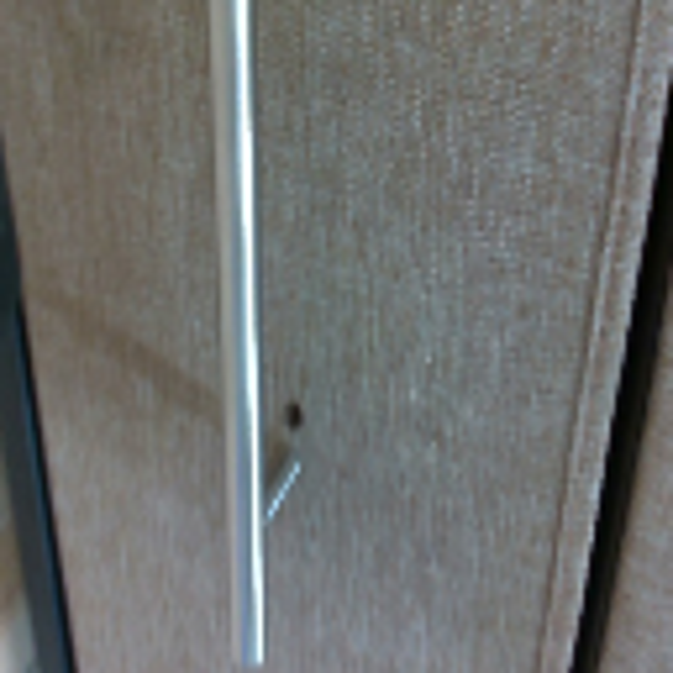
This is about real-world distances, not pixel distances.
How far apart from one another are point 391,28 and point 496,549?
119 millimetres

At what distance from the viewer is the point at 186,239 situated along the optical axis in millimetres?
206

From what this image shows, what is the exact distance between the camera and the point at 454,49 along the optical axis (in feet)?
0.545

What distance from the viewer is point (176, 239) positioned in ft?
0.681

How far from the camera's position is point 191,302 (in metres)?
0.212

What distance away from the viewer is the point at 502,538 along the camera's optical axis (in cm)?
19.9

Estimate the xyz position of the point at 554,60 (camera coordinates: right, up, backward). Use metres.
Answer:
(0.053, 0.050, -0.159)

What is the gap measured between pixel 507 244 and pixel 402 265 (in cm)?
2.9

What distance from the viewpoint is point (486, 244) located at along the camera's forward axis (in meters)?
0.176

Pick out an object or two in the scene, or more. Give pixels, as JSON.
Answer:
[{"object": "drawer handle", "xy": [244, 318]}]

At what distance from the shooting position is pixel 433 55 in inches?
6.62

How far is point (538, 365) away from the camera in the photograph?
0.180m

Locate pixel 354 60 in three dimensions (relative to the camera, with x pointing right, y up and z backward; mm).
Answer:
(5, 55, -175)
